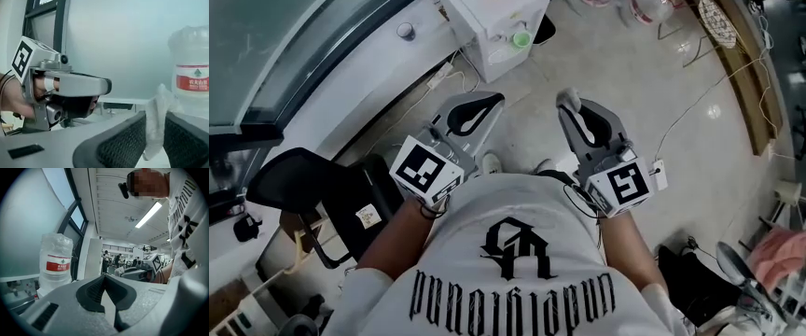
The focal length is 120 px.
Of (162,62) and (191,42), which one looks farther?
(162,62)

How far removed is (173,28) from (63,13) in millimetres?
1299

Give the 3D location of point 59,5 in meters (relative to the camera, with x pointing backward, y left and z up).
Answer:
(-1.336, 0.621, 0.885)

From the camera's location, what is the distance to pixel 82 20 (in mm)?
1275

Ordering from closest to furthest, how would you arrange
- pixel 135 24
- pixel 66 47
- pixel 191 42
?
pixel 191 42
pixel 135 24
pixel 66 47

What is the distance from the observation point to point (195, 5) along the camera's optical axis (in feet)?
2.138

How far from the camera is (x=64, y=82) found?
0.206 meters

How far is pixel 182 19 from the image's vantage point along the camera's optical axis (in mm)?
742

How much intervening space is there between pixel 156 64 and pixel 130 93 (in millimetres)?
370

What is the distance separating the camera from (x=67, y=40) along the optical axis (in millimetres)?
1443

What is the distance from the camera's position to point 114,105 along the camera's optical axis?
132.0 cm

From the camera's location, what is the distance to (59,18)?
137.4 centimetres

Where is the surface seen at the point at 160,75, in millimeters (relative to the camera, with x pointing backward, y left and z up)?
(-953, -472, 54)

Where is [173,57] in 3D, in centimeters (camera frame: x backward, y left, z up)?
(-44.2, -28.8, 10.4)

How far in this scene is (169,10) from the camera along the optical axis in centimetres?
78.2

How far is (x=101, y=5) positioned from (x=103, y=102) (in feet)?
3.345

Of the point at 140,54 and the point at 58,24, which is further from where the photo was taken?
the point at 58,24

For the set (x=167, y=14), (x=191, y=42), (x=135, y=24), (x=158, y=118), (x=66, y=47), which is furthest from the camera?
(x=66, y=47)

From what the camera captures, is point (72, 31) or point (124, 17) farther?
point (72, 31)

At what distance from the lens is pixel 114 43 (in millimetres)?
1122

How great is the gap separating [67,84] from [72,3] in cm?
151.3

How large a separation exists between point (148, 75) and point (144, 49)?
0.786ft

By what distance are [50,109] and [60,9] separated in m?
1.509
